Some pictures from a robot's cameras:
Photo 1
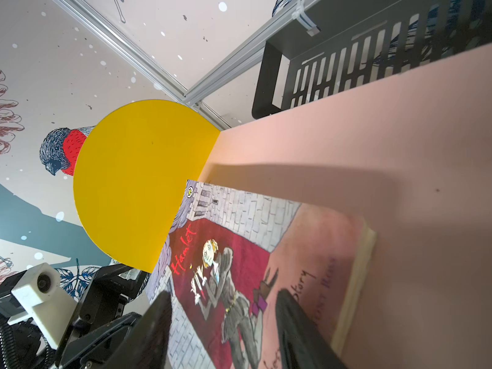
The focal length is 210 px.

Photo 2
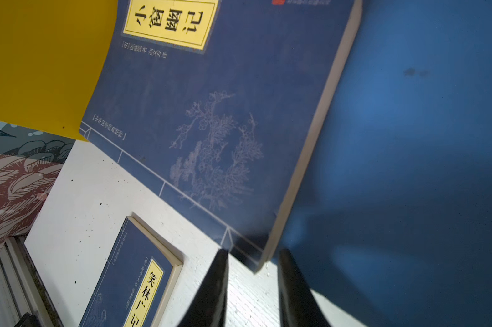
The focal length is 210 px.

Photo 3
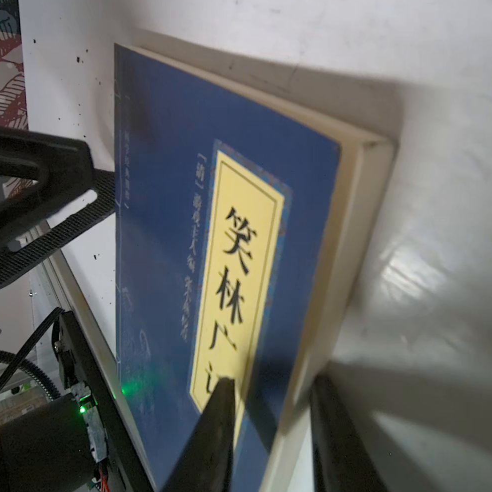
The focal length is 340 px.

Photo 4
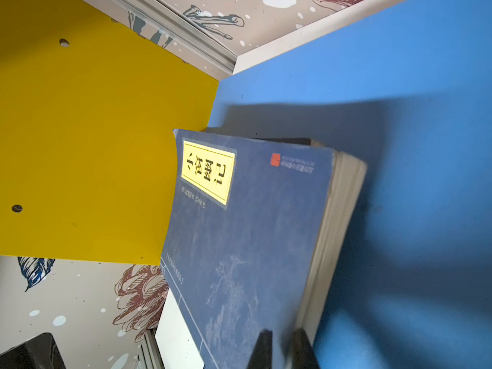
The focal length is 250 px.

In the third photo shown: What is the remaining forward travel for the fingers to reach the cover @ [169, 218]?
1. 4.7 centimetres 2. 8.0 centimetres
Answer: 1
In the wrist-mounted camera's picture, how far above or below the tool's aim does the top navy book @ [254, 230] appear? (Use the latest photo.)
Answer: Up 1.6 centimetres
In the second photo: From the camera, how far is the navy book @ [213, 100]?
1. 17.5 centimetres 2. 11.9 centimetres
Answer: 2
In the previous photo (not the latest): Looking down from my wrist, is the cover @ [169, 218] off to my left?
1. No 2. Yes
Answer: 2
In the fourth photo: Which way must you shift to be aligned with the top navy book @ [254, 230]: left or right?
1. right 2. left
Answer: 2
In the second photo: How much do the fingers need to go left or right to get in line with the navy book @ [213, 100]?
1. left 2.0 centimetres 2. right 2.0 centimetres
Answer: 1
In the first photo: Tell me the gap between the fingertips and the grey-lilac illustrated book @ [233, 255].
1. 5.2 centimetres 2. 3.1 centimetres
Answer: 1
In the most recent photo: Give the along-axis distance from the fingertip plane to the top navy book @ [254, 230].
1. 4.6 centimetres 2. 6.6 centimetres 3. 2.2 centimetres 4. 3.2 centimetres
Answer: 1
